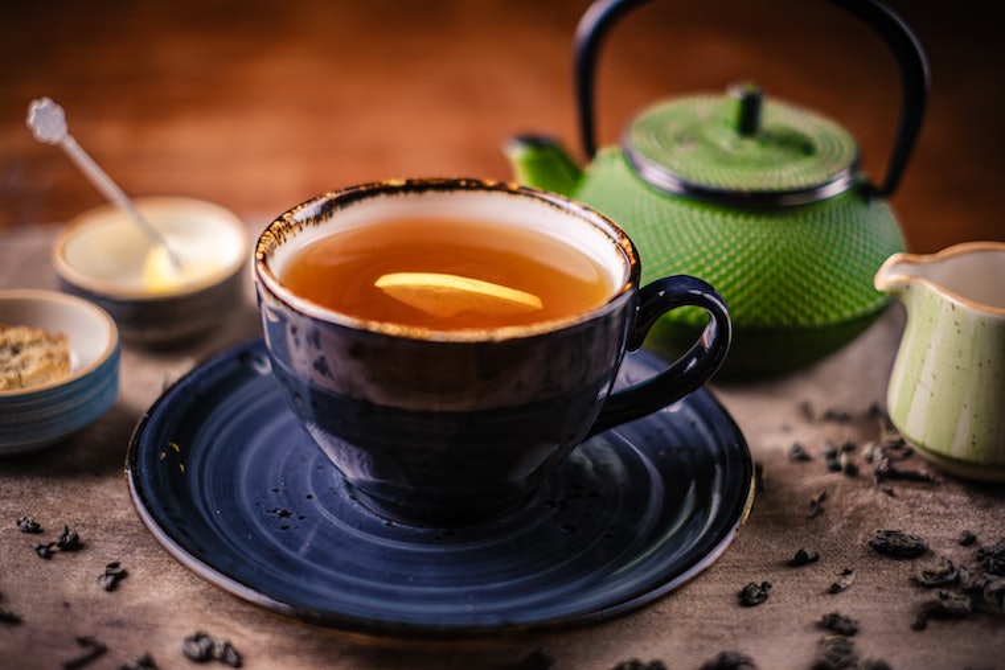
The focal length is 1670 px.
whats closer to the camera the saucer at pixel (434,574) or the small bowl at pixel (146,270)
The saucer sits closer.

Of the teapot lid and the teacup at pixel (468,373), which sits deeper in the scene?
The teapot lid is more distant.

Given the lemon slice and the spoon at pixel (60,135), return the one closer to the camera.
The lemon slice, by the look of it.

